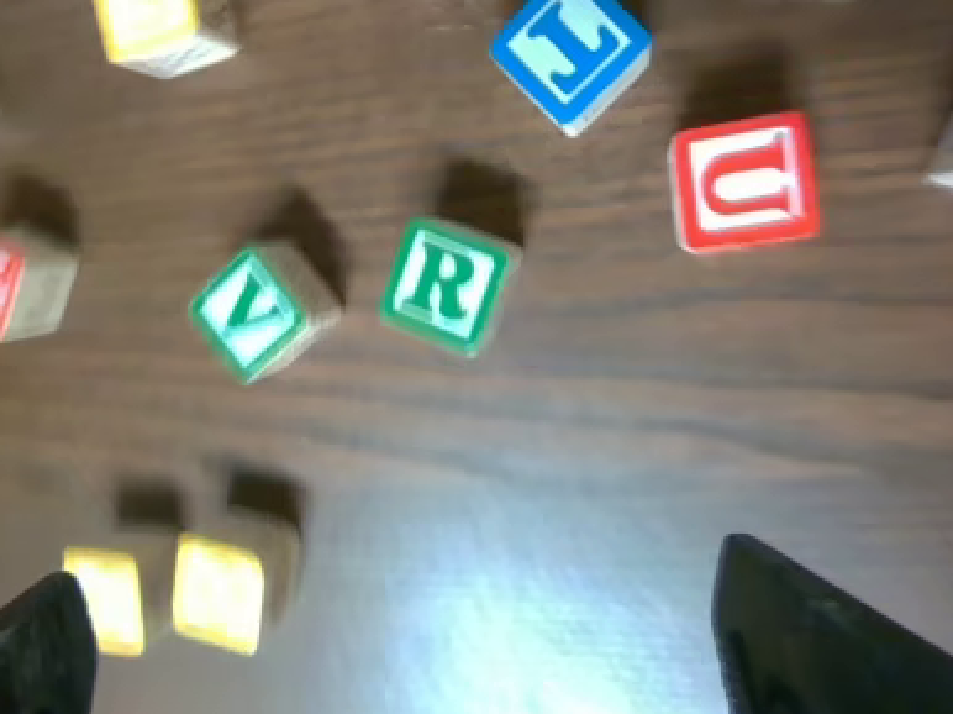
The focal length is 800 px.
(1) Along the approach direction, how far is the green block at (453, 263) past the fingertips? Answer in mm.
Solution: Approx. 133 mm.
(2) Looking at this frame, should the TCP go left to align with the green block at (453, 263)? True or false?
Solution: false
